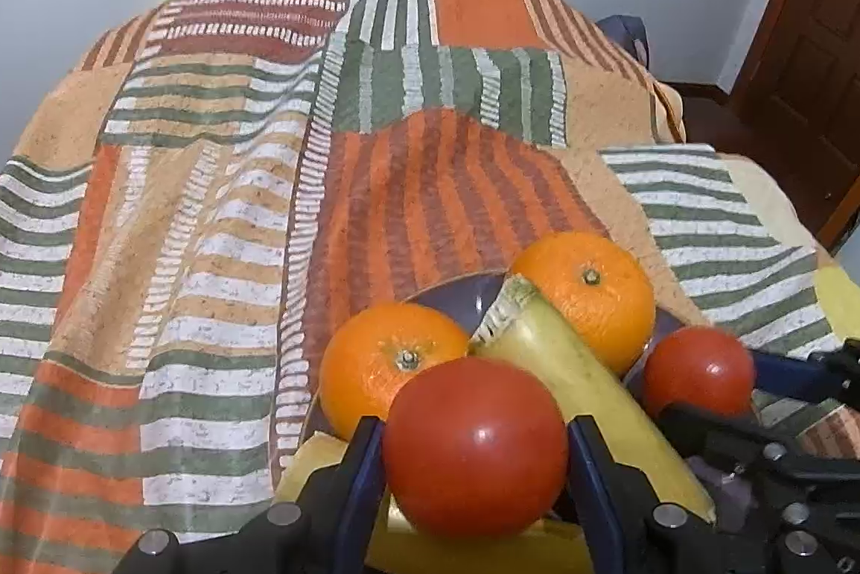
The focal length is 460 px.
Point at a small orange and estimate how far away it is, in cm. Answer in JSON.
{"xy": [588, 276], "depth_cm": 17.2}
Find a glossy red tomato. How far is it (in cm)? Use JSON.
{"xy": [476, 454], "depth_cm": 9.4}
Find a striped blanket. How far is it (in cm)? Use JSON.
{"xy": [286, 151], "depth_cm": 25.4}
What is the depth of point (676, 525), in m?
0.07
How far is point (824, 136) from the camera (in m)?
1.40
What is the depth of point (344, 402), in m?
0.15
